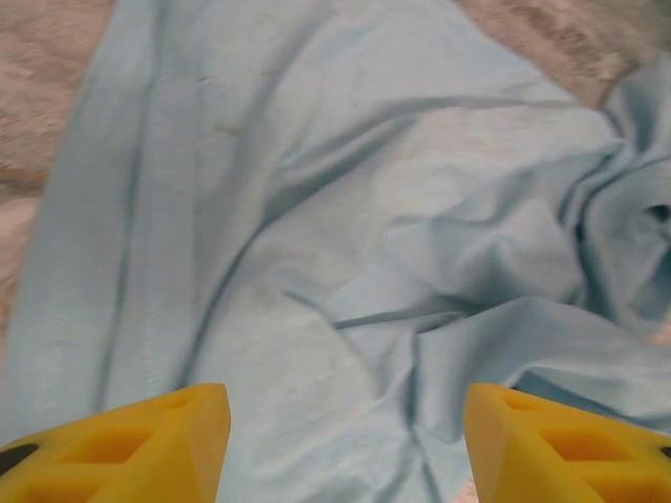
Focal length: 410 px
Input: What do the fingertips have to move, sideways, up/down and forward/back, to reach the cloth at (333, 209)?
Output: Left by 0.6 cm; up by 0.4 cm; forward by 12.3 cm
